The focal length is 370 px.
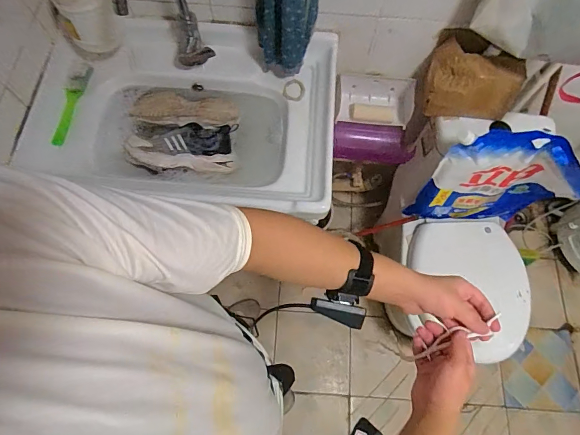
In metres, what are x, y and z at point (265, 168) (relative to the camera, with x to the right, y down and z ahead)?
(-0.058, -0.117, 0.875)

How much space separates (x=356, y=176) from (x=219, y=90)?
2.145ft

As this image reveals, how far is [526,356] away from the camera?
143.0 cm

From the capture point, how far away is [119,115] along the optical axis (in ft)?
2.812

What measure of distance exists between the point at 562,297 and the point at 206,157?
60.39 inches

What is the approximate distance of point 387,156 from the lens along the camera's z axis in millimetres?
1040

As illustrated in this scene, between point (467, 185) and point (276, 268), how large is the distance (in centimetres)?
75.6

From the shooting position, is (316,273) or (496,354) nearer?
(316,273)

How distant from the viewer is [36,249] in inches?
9.12

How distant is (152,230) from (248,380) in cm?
21.9

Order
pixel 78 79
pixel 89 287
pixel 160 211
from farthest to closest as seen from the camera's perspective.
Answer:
1. pixel 78 79
2. pixel 160 211
3. pixel 89 287

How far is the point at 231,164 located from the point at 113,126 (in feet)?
0.944

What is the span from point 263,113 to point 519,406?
1.399m

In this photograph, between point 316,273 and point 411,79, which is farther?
point 411,79

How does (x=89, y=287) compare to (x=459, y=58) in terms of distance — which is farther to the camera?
(x=459, y=58)

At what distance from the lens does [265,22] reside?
32.12 inches

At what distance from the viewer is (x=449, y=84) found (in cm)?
88.5

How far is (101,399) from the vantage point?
0.239 metres

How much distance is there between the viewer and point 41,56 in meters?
0.793

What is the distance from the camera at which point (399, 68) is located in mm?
995

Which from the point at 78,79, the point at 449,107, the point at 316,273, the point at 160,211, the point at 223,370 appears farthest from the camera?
the point at 449,107

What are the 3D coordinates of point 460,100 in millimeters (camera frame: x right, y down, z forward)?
(426, -291, 912)

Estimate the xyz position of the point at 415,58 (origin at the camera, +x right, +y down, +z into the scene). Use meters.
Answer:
(0.329, -0.418, 0.962)
